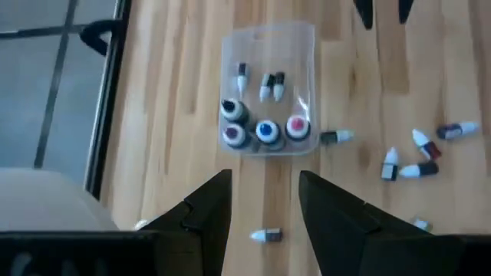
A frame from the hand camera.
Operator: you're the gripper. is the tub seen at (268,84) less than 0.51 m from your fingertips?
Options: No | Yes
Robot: Yes
